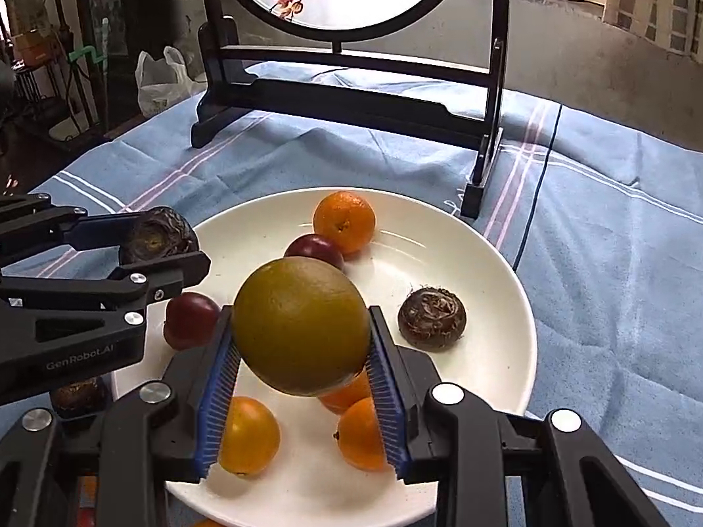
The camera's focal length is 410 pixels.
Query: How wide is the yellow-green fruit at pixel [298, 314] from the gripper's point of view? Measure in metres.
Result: 0.036 metres
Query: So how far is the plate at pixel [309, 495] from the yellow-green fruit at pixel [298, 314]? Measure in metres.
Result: 0.134 metres
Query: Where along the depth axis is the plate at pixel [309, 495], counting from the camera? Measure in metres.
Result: 0.166 metres
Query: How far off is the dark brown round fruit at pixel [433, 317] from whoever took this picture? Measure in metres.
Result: 0.224 metres
